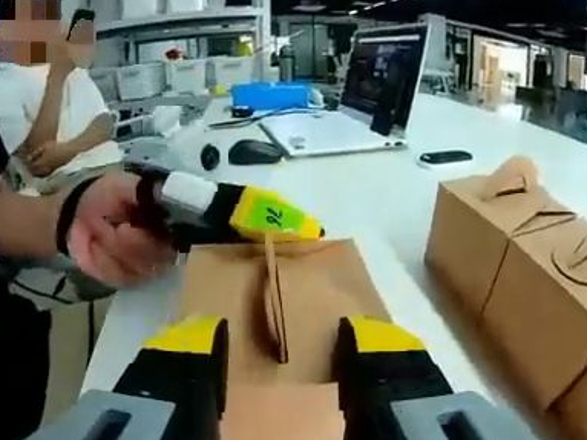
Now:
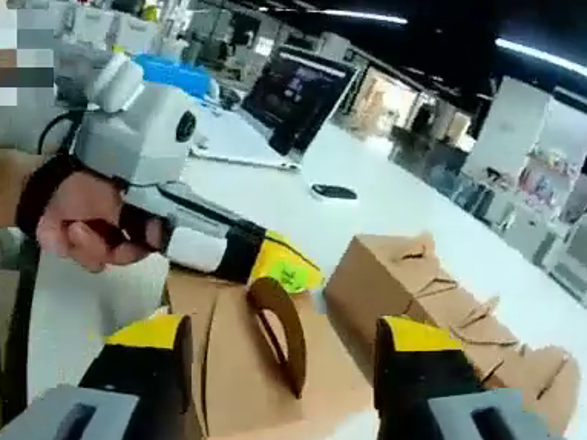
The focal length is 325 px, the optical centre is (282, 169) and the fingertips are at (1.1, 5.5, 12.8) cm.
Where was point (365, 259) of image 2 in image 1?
[452, 206]
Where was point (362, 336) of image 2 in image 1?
[462, 300]
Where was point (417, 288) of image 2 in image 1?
[514, 227]
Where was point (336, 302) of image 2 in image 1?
[436, 266]
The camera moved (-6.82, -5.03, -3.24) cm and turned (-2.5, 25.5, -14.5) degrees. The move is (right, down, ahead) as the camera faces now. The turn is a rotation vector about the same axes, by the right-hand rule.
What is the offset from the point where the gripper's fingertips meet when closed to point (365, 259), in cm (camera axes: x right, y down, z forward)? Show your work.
Match in image 1: (452, 206)
Lens distortion: too large to triangulate
Estimated depth ≈ 30.3 cm
Right of the camera ≈ 8.2 cm
Down from the camera ≈ 8.9 cm
From the fingertips = (right, down, depth) - fingertips = (8.2, 8.9, 30.3) - (1.1, 5.5, 12.8) = (7.1, 3.4, 17.5) cm
Between the fingers? no
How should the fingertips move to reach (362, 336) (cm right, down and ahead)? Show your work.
Match in image 1: (462, 300)
Lens distortion: too large to triangulate
Estimated depth ≈ 28.4 cm
Right of the camera ≈ 7.9 cm
Down from the camera ≈ 16.5 cm
From the fingertips = (right, down, depth) - fingertips = (7.9, 16.5, 28.4) - (1.1, 5.5, 12.8) = (6.8, 11.0, 15.6) cm
Between the fingers? no
